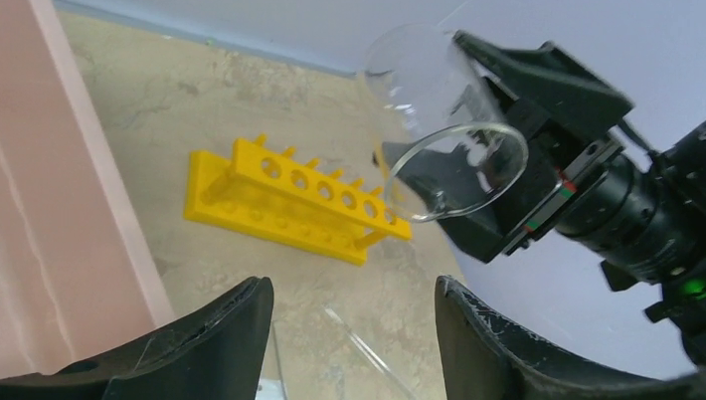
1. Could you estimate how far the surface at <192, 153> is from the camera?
Maybe 449 millimeters.
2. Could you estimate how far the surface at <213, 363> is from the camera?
Maybe 93 millimeters.
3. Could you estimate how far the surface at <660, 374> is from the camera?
Maybe 554 millimeters.
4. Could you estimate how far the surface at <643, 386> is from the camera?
Maybe 39 millimeters.
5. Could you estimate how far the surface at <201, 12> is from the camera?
Maybe 525 millimeters.
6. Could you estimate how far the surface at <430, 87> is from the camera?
Maybe 161 millimeters.
